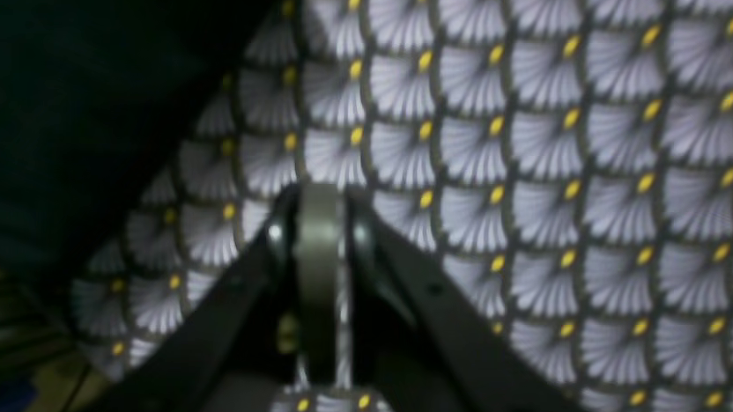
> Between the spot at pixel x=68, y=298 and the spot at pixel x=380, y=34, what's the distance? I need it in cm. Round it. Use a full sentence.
The 3D distance between the spot at pixel x=68, y=298 and the spot at pixel x=380, y=34 comes to 18cm.
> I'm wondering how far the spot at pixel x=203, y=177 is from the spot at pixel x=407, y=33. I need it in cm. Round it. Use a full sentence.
The segment joining the spot at pixel x=407, y=33 and the spot at pixel x=203, y=177 has a length of 10cm.
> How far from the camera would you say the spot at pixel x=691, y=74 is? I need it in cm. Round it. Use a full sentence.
The camera is separated from the spot at pixel x=691, y=74 by 20cm.
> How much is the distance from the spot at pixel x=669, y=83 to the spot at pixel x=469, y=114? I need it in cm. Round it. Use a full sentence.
The segment joining the spot at pixel x=669, y=83 and the spot at pixel x=469, y=114 has a length of 8cm.
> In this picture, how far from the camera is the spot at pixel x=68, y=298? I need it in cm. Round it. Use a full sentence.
Seen from the camera, the spot at pixel x=68, y=298 lies at a depth of 21cm.
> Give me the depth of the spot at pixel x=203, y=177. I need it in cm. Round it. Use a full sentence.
The spot at pixel x=203, y=177 sits 21cm from the camera.
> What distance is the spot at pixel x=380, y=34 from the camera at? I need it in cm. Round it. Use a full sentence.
The range from the camera to the spot at pixel x=380, y=34 is 20cm.
